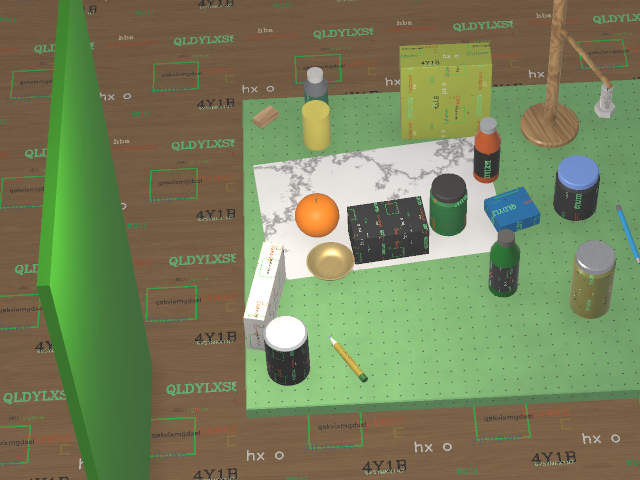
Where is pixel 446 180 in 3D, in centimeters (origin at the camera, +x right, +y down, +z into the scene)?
(22.5, -10.6, 325.2)

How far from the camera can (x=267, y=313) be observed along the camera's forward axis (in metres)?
3.121

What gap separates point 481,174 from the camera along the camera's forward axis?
3369 mm

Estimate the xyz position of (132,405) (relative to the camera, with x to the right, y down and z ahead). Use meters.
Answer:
(-0.390, 0.344, 3.807)

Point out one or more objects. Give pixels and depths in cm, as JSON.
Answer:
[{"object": "jar", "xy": [448, 204], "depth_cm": 323.9}, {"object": "block", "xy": [265, 117], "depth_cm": 349.0}]

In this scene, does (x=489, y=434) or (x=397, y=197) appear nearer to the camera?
(x=397, y=197)

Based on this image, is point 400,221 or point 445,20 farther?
point 445,20

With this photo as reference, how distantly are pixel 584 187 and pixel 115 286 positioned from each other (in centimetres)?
96.9

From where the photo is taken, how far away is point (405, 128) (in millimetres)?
3437

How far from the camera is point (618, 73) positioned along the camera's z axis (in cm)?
477.5

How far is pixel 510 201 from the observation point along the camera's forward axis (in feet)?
10.880

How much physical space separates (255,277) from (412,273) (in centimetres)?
29.7

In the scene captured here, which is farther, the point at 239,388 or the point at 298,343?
the point at 239,388

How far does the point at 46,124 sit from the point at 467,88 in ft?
5.565

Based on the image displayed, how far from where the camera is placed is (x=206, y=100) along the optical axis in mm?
4772

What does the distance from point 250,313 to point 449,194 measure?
42.2cm

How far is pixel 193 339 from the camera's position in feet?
14.082

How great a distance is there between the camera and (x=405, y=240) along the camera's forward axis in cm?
324.5
